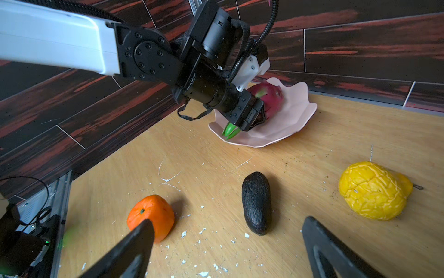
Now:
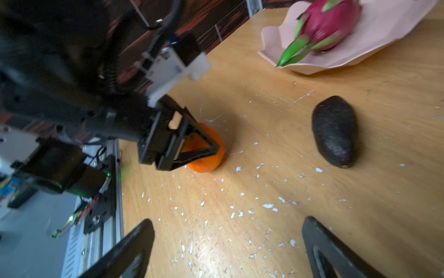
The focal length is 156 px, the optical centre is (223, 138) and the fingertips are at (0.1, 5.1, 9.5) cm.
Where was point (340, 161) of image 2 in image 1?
[256, 231]
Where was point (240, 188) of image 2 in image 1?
[182, 255]
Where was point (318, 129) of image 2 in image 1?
[243, 200]
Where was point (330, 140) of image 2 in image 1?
[249, 212]
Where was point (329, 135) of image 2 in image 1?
[249, 208]
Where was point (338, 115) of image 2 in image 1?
[256, 190]
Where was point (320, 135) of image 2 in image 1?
[244, 206]
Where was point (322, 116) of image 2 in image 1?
[245, 191]
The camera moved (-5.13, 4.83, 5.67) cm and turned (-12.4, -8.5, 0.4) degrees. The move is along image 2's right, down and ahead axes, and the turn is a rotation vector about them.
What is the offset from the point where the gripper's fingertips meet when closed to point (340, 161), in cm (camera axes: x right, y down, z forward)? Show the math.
Match in image 1: (256, 231)
Lens distortion: small
With the camera's turn undone = (256, 231) rotated by (12.4, 8.5, -0.4) degrees = (277, 192)
Disparity in x = 277 - 340 = -63 px
Pixels from centre = 277 - 223 = 54 px
Depth = (focal length * move right - pixels from centre * move ahead) / disparity = (156 * (-5.13) - 54 * 5.67) / (-63) = (-800.28 - 306.18) / (-63) = -1106.46 / (-63) = 17.6 cm
Right of the camera = (x - centre x) * depth / focal length = (340 - 223) * 17.6 / 156 = 13.2 cm
Down from the camera = (y - centre y) * depth / focal length = (161 - 138) * 17.6 / 156 = 2.6 cm
Offset = (right, down, depth) - fingertips = (13.2, 2.6, 17.6) - (0.1, 5.1, 9.5) = (13.1, -2.5, 8.1) cm
If I closed now, would that point be between the fingertips? no
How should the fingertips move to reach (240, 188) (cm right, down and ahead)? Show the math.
Match in image 1: (182, 255)
Lens distortion: small
With the camera's turn undone = (182, 255) rotated by (12.4, 8.5, -0.4) degrees = (210, 207)
Disparity in x = 210 - 240 = -30 px
Pixels from centre = 210 - 223 = -13 px
Depth = (focal length * move right - pixels from centre * move ahead) / disparity = (156 * (-5.13) - (-13) * 5.67) / (-30) = (-800.28 - (-73.71)) / (-30) = -726.57 / (-30) = 24.2 cm
Right of the camera: about 2.7 cm
Down from the camera: about 7.4 cm
Offset = (right, down, depth) - fingertips = (2.7, 7.4, 24.2) - (0.1, 5.1, 9.5) = (2.6, 2.3, 14.7) cm
If I closed now, would that point be between the fingertips? no
